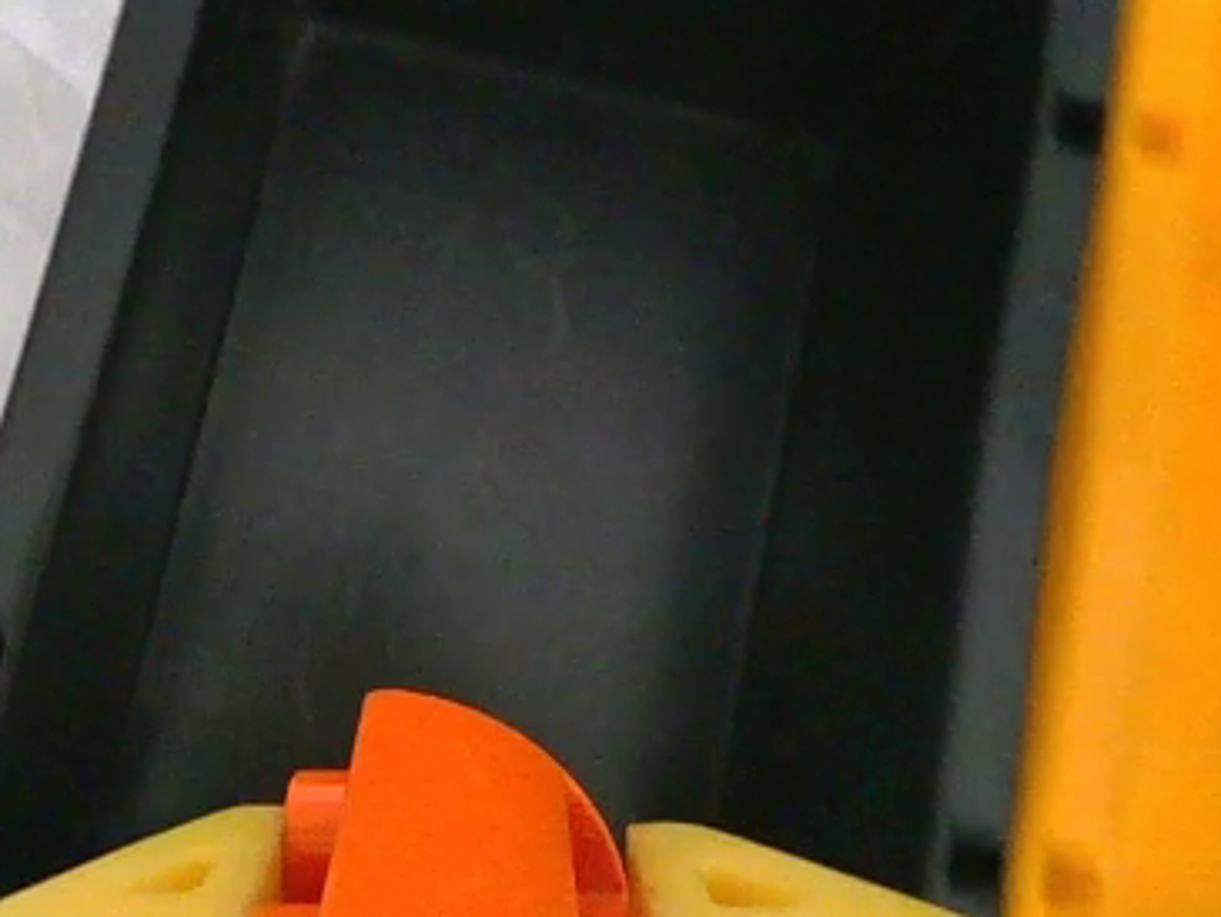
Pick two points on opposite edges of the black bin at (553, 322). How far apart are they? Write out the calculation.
True size ≈ 11.7 cm
Opposite edges: (45, 283), (1037, 534)
Size in the image = √((1037 − 45)² + (534 − 283)²) = 1023 px
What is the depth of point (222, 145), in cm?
18.6
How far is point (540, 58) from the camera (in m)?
0.23
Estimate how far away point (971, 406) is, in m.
0.16
